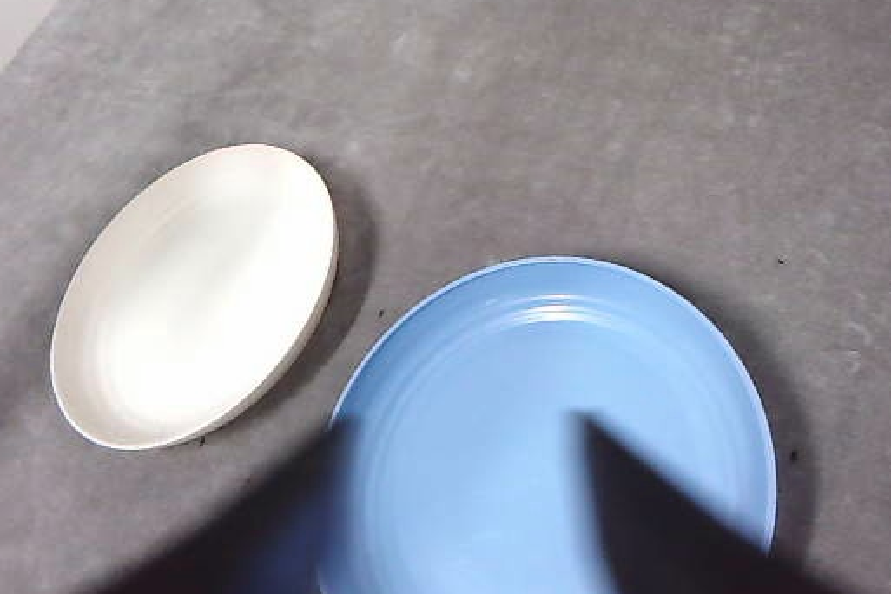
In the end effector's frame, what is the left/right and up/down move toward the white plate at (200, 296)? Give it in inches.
left by 6.3 in, then down by 5.1 in
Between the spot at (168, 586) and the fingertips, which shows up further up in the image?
the fingertips
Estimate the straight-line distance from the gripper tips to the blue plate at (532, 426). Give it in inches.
9.3 in
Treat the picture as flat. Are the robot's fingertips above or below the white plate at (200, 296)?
below
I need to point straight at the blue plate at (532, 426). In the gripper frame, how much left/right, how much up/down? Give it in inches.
right by 1.3 in, then down by 5.1 in
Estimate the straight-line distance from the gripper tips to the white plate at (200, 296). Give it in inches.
15.5 in
